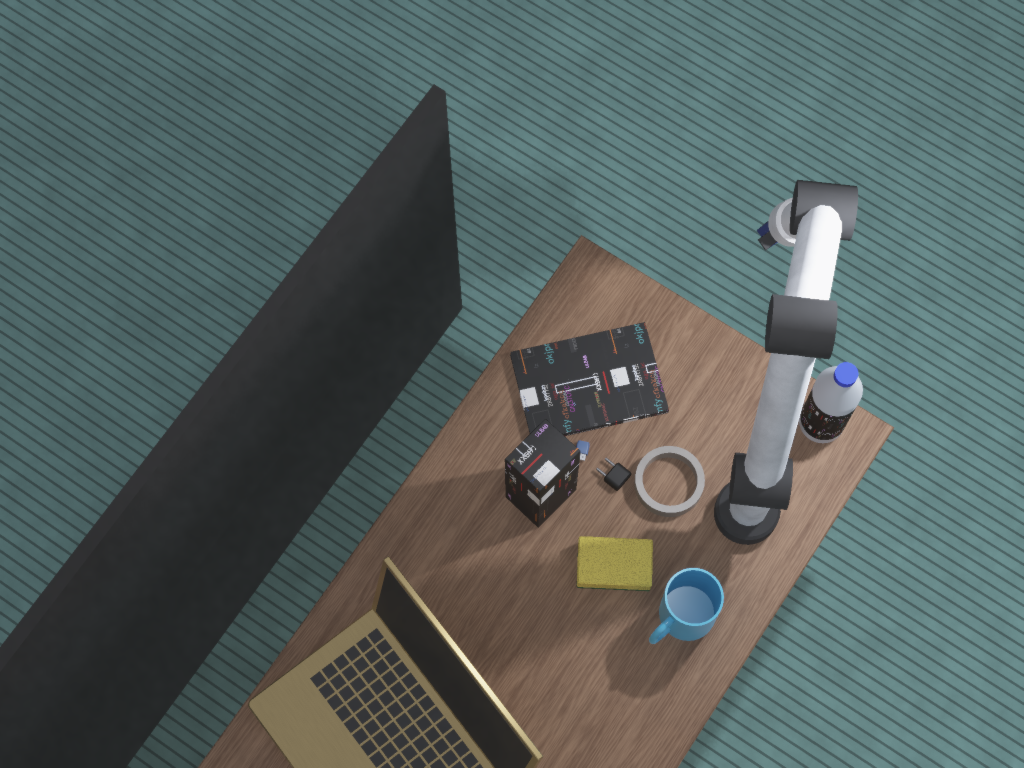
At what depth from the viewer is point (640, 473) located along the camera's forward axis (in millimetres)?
2524

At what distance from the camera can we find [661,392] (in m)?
2.572

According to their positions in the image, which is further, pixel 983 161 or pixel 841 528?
pixel 983 161

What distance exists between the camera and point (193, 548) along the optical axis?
271.4 cm

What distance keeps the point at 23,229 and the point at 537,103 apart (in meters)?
0.987

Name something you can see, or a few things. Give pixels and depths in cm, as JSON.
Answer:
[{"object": "box", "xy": [541, 473], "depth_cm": 235.4}]

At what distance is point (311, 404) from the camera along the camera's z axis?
9.298 ft

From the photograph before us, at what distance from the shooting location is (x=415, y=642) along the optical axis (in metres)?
2.388

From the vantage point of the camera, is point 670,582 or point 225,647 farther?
point 225,647

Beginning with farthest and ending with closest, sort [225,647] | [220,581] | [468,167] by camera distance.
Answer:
[468,167], [225,647], [220,581]

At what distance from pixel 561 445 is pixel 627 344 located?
0.284 metres

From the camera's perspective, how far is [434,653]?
7.686 ft

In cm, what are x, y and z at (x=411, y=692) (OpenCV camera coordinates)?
(-13.4, 41.0, 243.8)

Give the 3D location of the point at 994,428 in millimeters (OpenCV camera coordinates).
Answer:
(859, 79, 3263)

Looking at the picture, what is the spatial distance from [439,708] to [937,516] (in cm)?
116.4

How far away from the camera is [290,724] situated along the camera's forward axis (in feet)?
7.959

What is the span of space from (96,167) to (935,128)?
62.14 inches

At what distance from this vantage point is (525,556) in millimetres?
2511
